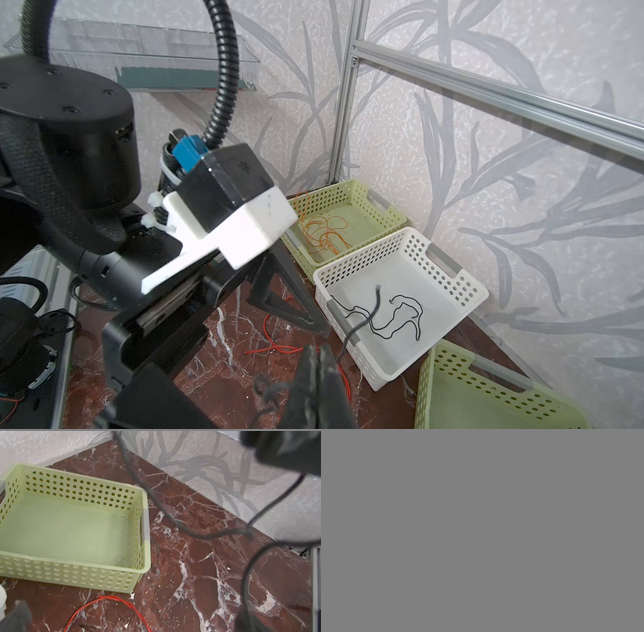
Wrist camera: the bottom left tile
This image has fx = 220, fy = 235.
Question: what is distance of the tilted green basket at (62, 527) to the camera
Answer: 0.449 m

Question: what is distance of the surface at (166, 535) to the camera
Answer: 0.545 m

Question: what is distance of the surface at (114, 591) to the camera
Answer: 0.411 m

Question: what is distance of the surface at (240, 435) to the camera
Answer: 0.054 m

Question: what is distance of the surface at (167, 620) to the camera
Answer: 0.416 m

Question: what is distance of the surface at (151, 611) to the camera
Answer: 0.415 m

